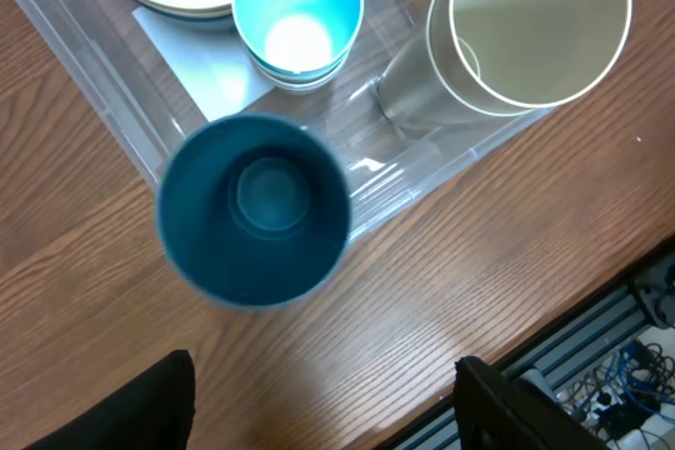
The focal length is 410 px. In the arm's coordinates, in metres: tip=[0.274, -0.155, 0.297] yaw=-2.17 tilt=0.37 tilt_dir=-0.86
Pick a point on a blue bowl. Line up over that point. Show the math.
Blue bowl: pixel (296, 31)
Going straight down, the gripper lands at: (296, 228)
Error right in the image: about -0.002 m
Error up in the image: about 0.149 m
Image right, in the arm's axes = (cos(yaw), sin(yaw)) = (cos(-2.17), sin(-2.17)) = (-0.564, -0.826)
Image up, in the arm's axes = (-sin(yaw), cos(yaw)) = (0.826, -0.564)
Move = error right * image right + error up * image up = -0.002 * (-0.564, -0.826) + 0.149 * (0.826, -0.564) = (0.124, -0.082) m
Goal = tip + move = (0.274, -0.155) + (0.124, -0.082) = (0.398, -0.237) m
Length of the move = sqrt(0.124^2 + (-0.082)^2) = 0.149 m
Lined up before the move (within 0.02 m)? 0.149 >= 0.02, so no
